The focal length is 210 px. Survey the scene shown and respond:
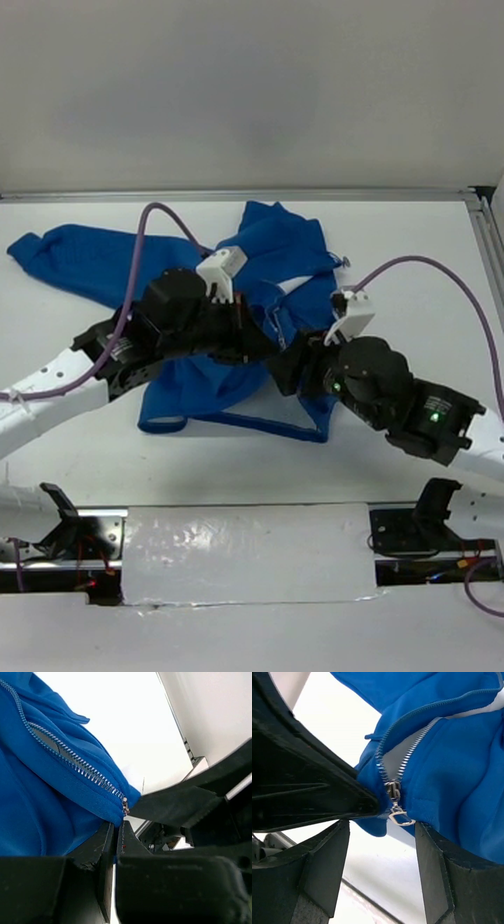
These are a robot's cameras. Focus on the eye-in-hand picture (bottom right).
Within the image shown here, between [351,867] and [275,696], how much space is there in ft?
1.158

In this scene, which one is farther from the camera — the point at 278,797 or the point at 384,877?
the point at 384,877

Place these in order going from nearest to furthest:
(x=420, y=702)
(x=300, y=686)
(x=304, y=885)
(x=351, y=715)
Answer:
(x=304, y=885) < (x=420, y=702) < (x=351, y=715) < (x=300, y=686)

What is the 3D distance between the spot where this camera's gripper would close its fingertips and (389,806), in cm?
1.4

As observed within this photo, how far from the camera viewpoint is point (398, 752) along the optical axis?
160mm

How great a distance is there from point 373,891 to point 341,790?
30.5 cm

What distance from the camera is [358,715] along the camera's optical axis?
526 millimetres

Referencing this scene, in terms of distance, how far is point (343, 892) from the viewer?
41.4 centimetres

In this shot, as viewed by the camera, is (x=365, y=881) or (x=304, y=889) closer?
(x=304, y=889)

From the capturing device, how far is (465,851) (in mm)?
85

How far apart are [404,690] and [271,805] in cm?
39.3

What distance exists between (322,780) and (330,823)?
1.180ft

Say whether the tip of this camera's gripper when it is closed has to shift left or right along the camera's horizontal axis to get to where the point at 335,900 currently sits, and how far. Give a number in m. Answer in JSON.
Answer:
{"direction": "left", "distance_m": 0.026}

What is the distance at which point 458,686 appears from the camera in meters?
0.346

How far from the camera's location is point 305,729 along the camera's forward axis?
146 millimetres

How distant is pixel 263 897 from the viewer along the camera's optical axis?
0.187 ft

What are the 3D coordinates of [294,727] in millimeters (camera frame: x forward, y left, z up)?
(135, 54, 45)

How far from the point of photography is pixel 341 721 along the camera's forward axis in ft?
1.826

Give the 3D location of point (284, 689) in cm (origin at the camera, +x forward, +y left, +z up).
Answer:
(68.4, 30.5, 35.6)

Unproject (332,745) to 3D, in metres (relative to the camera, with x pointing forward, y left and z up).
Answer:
(0.549, 0.119, 0.139)

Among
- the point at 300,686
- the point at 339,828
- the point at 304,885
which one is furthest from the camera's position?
the point at 300,686

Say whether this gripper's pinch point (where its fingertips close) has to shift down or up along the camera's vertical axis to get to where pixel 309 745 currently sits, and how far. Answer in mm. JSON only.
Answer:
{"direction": "up", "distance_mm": 53}

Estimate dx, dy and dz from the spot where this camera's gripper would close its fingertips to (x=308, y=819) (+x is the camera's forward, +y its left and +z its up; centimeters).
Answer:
(-0.7, 5.0, 0.4)

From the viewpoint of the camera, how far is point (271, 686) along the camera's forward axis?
5.30 inches

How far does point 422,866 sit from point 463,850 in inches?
1.32

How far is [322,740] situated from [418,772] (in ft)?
1.583
